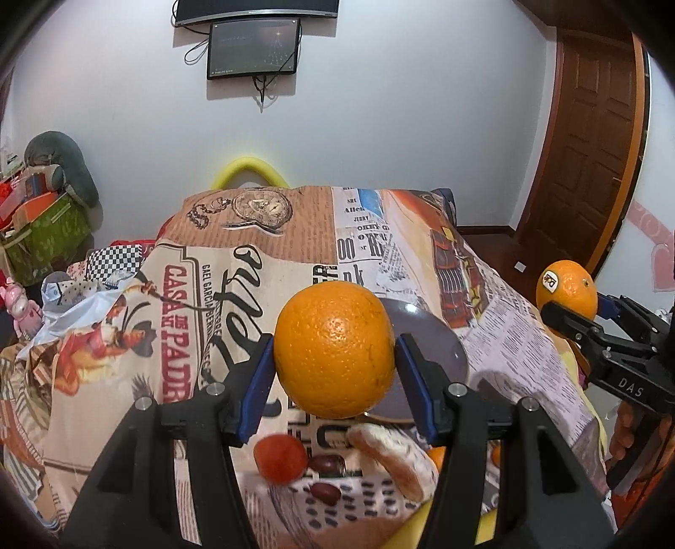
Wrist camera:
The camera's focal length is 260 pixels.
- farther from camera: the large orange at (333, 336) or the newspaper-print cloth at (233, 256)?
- The newspaper-print cloth lies farther out.
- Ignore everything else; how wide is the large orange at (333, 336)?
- Probably around 0.05 m.
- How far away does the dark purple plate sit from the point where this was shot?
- Somewhere near 0.31 m.
